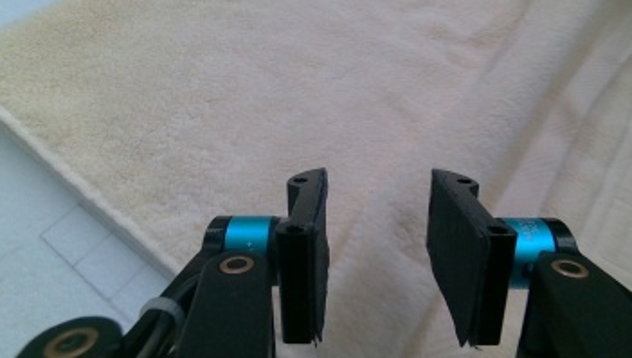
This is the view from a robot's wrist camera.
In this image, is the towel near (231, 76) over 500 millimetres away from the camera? No
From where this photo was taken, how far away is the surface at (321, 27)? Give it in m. Roughly 0.256 metres
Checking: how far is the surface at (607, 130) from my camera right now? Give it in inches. Roughly 8.1 inches
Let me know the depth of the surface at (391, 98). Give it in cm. Roughly 22.0 centimetres
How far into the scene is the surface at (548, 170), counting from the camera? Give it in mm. Roughly 192 millimetres
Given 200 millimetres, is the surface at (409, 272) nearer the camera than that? Yes
